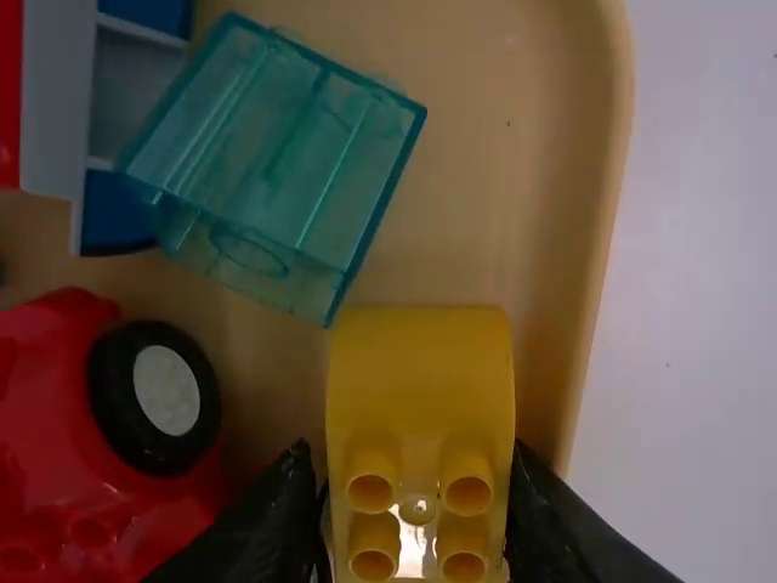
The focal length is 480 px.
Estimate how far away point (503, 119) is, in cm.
8.3
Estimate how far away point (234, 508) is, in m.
0.066
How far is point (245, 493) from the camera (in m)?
0.070
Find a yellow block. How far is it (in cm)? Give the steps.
Position in the image: (421, 378)
Opposite edges: (327, 444), (512, 444)
Size in pixels = 512 − 327 = 185 px
Actual size ≈ 3.0 cm
Distance = focal length × actual size ÷ size in pixels = 480 × 3.0 ÷ 185 = 7.8 cm
